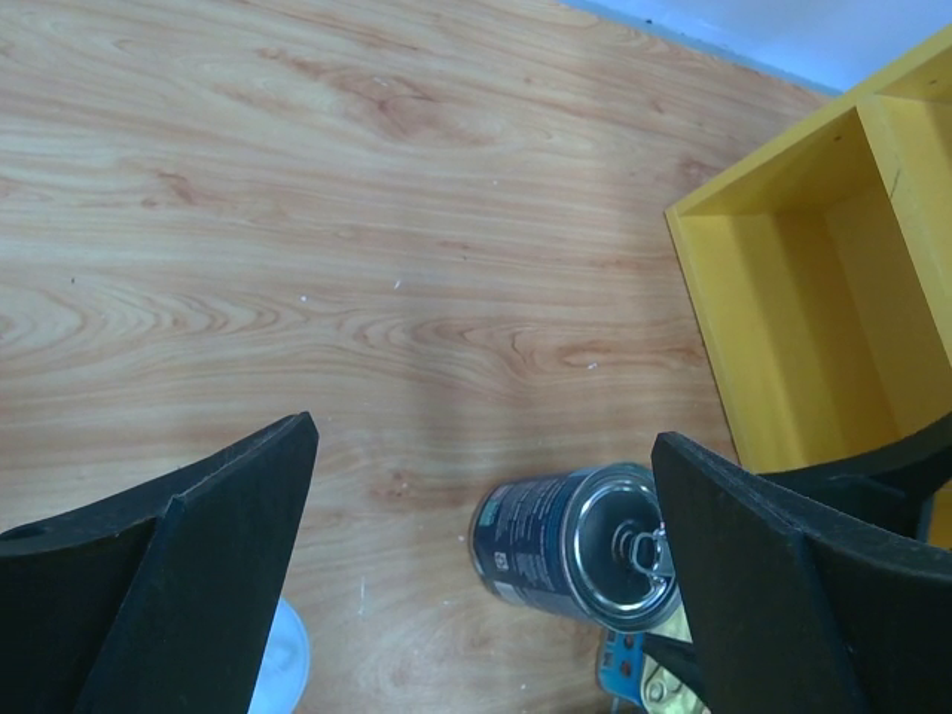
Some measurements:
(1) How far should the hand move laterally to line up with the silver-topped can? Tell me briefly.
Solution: Estimate: 3.8 cm right.
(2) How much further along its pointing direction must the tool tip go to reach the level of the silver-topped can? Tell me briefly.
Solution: Roughly 3.5 cm.
